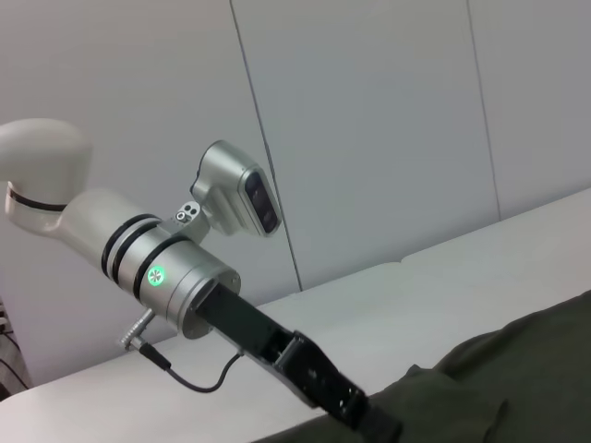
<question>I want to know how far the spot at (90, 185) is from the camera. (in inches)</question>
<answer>Approx. 29.6 in.</answer>
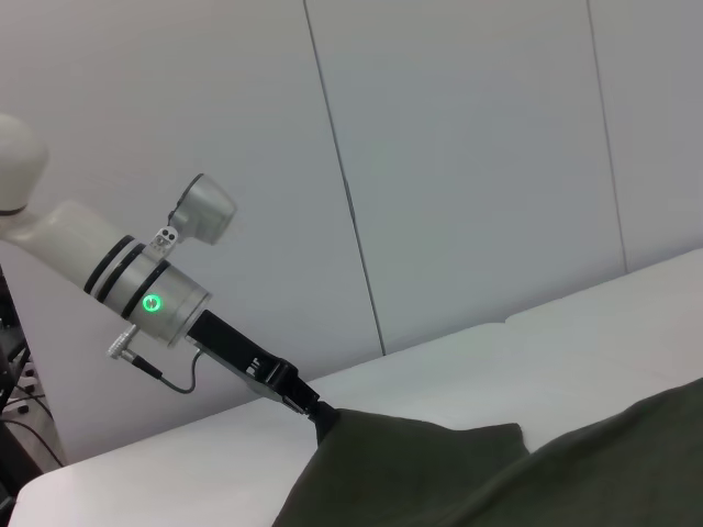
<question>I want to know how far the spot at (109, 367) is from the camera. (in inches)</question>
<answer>Approx. 30.6 in.</answer>
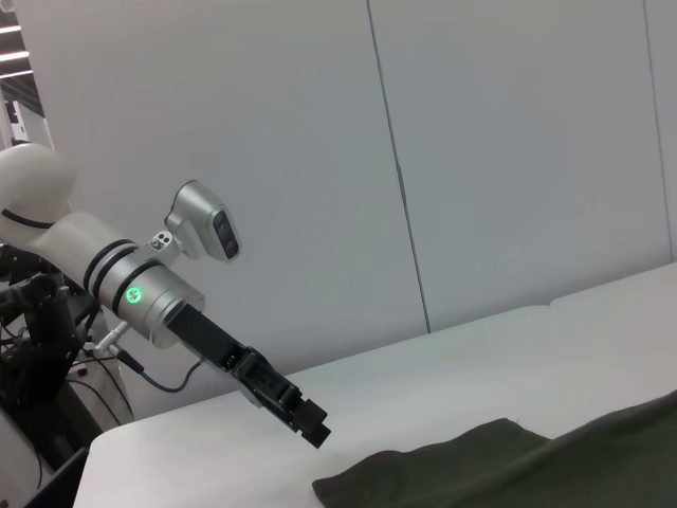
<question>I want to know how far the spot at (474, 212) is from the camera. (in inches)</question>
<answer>Approx. 34.0 in.</answer>
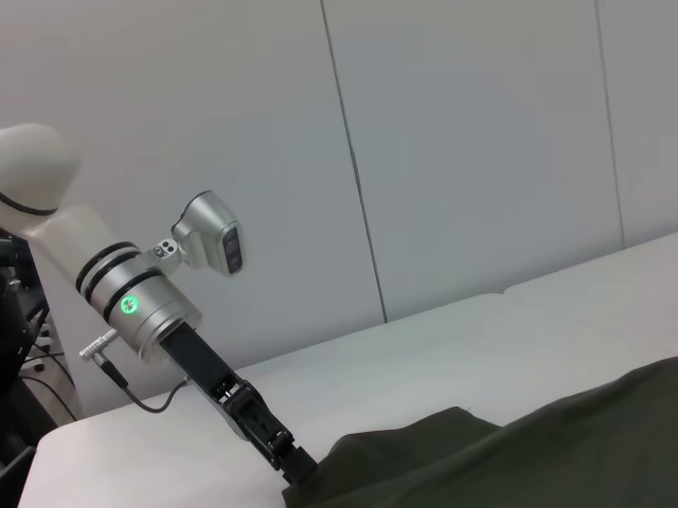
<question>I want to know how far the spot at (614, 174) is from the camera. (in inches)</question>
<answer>Approx. 36.9 in.</answer>
